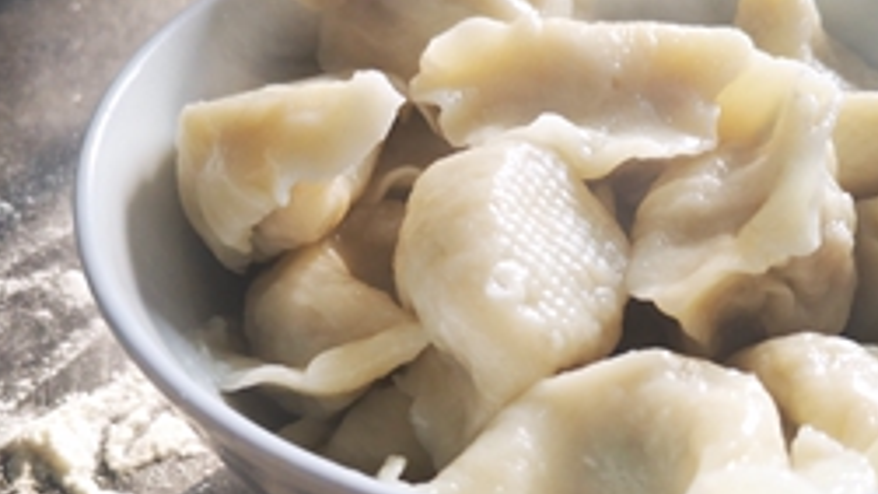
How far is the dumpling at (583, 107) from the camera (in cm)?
19.3
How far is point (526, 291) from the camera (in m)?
0.156
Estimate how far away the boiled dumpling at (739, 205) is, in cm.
18.6
